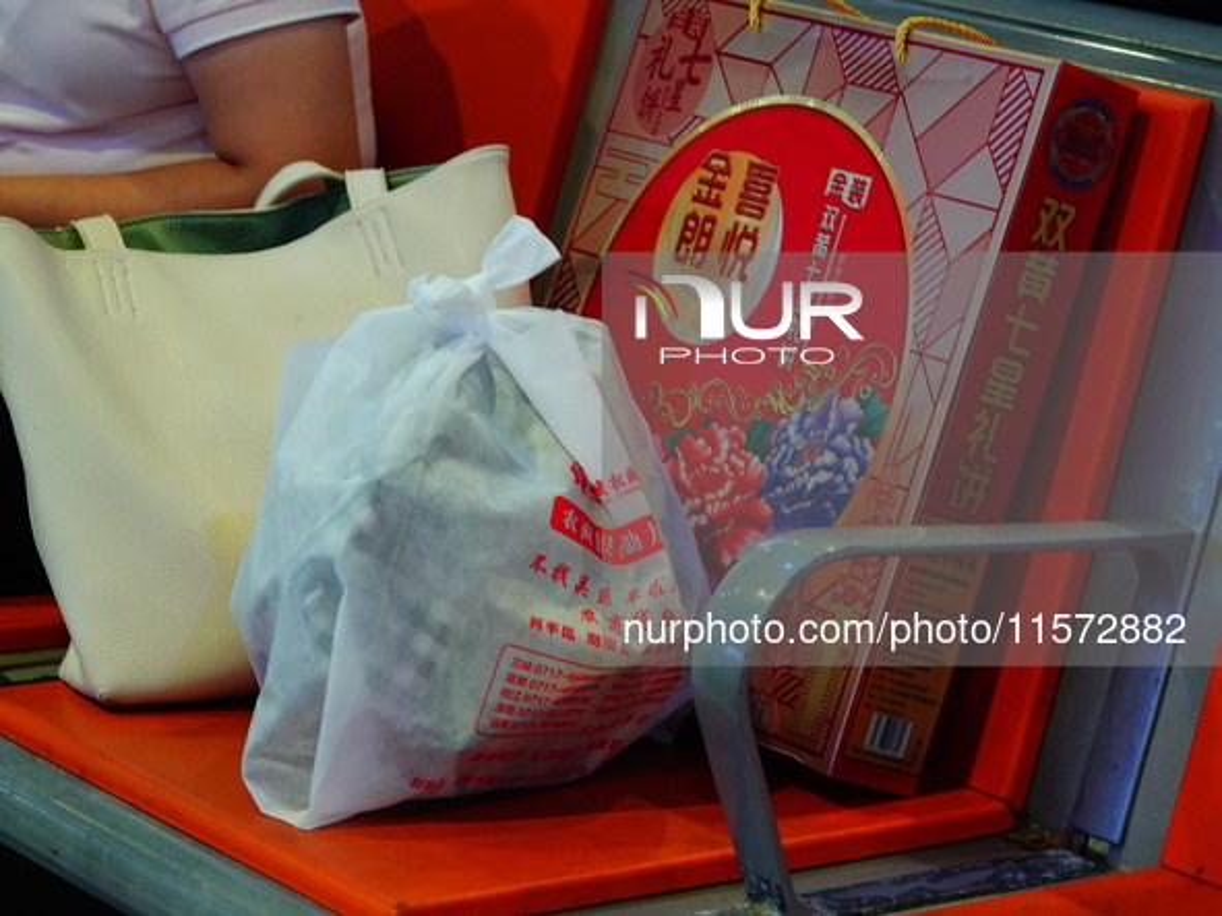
Ignore everything else; how wide is the red oval label on box at [764, 317]?
Answer:
~0.7 feet
Ignore everything else; how wide is the white plastic bag at [455, 557]?
Answer:
~0.8 feet
